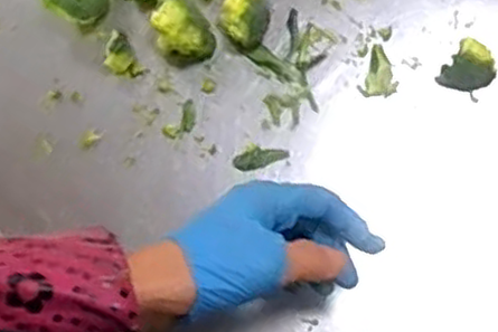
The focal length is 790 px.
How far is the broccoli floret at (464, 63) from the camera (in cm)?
58.7
